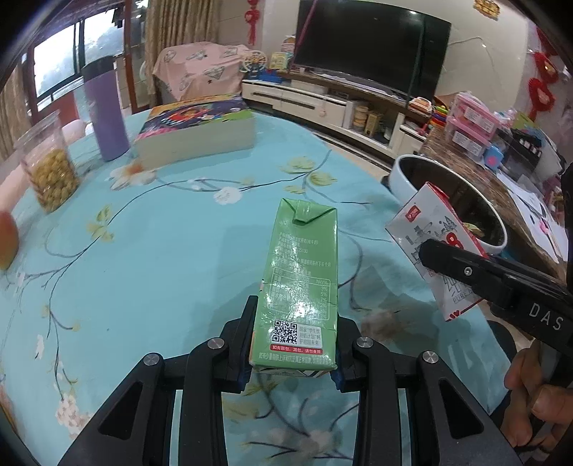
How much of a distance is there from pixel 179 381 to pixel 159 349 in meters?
0.087

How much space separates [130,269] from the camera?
16.4 centimetres

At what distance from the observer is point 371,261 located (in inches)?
7.44

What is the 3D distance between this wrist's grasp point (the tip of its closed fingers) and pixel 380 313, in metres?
0.078

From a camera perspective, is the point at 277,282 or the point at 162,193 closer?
the point at 277,282

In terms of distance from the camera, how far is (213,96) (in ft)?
1.153

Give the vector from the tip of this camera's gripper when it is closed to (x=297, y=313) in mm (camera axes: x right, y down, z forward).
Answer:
(3, -10, -50)

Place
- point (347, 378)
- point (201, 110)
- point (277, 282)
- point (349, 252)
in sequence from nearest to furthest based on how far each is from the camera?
1. point (347, 378)
2. point (277, 282)
3. point (349, 252)
4. point (201, 110)

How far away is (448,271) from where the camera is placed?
0.105 m

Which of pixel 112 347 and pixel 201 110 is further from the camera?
pixel 201 110

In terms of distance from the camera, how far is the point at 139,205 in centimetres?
21.4

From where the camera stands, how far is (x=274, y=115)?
170.5cm

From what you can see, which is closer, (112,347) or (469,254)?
(469,254)

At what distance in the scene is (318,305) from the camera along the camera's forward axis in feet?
0.276

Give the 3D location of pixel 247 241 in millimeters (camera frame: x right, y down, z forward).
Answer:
(-38, -4, 194)

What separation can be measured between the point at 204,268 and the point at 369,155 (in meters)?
1.521

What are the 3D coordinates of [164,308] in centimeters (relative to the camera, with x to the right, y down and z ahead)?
(-9.6, 4.8, 14.6)

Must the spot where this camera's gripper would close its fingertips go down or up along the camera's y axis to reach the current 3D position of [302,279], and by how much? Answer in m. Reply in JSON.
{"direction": "up", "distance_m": 0.021}

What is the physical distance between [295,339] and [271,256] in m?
0.037

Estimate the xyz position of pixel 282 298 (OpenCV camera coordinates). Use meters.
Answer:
(-0.003, 0.020, 0.083)

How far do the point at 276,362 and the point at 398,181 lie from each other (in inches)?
9.80

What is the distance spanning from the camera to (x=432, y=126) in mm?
1025

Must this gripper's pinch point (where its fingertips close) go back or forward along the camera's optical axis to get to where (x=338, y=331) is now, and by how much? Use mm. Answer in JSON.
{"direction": "back", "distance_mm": 47}

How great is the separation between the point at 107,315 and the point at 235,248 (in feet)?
0.432

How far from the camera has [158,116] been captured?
28.6cm

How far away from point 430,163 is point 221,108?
35.5 centimetres

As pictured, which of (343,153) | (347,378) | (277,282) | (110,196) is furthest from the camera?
(343,153)
